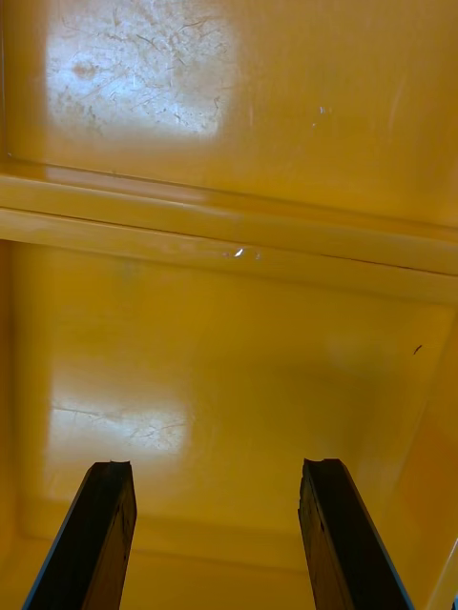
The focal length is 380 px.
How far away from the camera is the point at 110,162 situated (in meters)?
0.228

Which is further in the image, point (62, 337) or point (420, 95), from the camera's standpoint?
point (62, 337)

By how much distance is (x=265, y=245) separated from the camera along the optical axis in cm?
17.5

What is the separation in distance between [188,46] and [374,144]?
121 mm

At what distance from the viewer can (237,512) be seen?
0.303 meters

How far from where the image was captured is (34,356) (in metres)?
0.267

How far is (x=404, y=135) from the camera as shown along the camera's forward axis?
0.219 meters

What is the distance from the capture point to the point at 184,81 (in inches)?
8.44

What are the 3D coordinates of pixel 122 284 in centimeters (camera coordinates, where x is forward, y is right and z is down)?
(25.0, -6.5, -0.8)

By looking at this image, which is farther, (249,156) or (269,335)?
(269,335)

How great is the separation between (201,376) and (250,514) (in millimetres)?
131

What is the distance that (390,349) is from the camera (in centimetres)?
25.8

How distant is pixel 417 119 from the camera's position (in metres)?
0.216

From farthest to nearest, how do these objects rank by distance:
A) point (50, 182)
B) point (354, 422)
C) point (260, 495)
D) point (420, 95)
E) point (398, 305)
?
point (260, 495) → point (354, 422) → point (398, 305) → point (420, 95) → point (50, 182)

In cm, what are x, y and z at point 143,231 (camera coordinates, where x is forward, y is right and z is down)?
(17.5, -3.6, -3.0)

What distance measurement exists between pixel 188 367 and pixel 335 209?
14.4 cm

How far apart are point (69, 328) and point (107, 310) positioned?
0.103 feet

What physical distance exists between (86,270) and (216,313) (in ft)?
0.297

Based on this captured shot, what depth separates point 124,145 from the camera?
0.738 ft

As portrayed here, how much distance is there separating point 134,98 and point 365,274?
16.4 centimetres

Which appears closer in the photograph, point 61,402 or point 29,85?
point 29,85

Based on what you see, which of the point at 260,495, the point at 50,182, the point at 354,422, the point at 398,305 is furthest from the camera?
the point at 260,495

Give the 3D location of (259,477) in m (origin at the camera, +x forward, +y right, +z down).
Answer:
(0.292, 0.031, 0.143)
